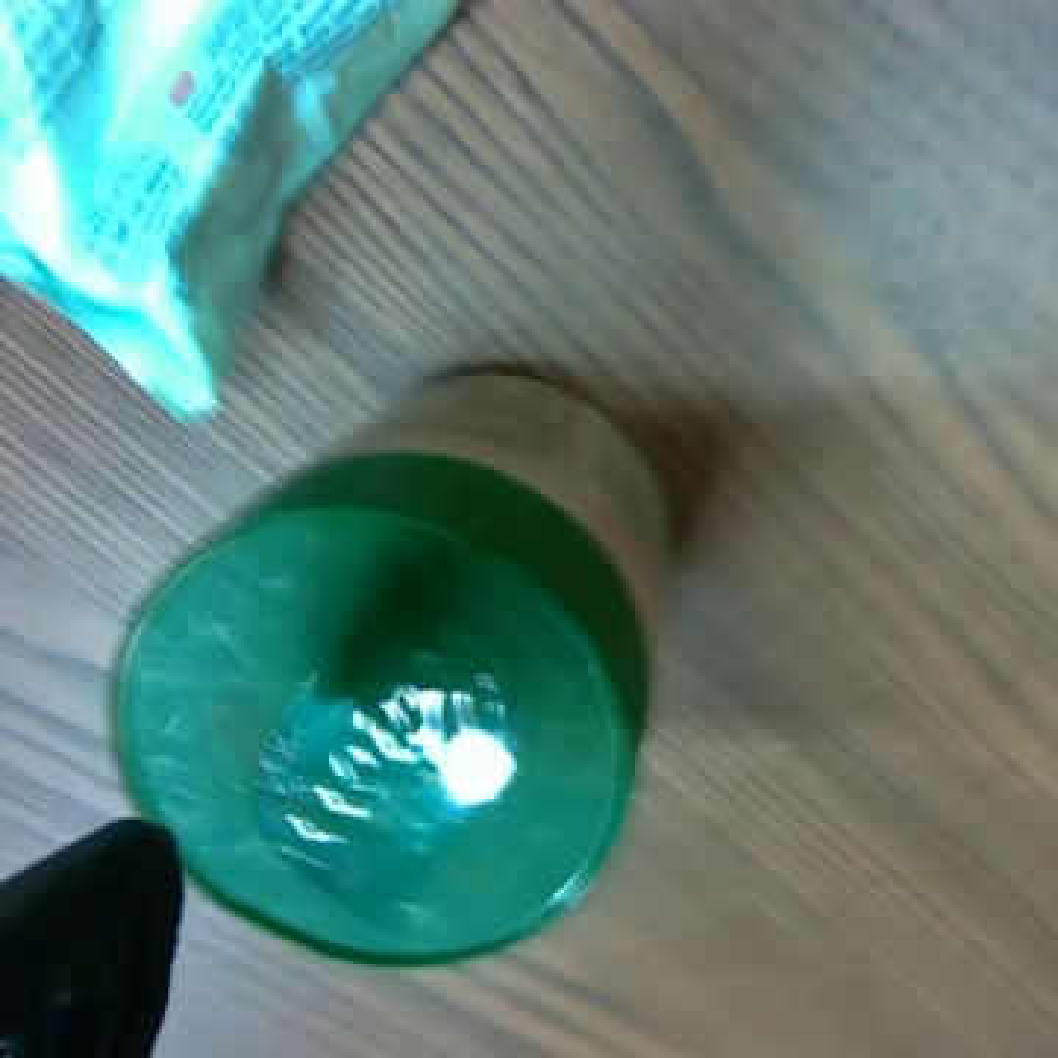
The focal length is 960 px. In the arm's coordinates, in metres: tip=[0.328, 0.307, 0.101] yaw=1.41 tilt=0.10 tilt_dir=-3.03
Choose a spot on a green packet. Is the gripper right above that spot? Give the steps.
Green packet: pixel (104, 133)
Where the gripper would land: (689, 526)
Error right in the image ~ -0.091 m
Error up in the image ~ 0.073 m
Image right, in the arm's axes = (cos(yaw), sin(yaw)) = (cos(1.41), sin(1.41)) = (0.160, 0.987)
Image up, in the arm's axes = (-sin(yaw), cos(yaw)) = (-0.987, 0.160)
Move = error right * image right + error up * image up = -0.091 * (0.160, 0.987) + 0.073 * (-0.987, 0.160) = (-0.087, -0.078) m
Target = tip + move = (0.328, 0.307) + (-0.087, -0.078) = (0.241, 0.229) m
Distance to move = sqrt((-0.087)**2 + (-0.078)**2) = 0.117 m
Lined up (within 0.02 m)? 0.117 >= 0.02, so no
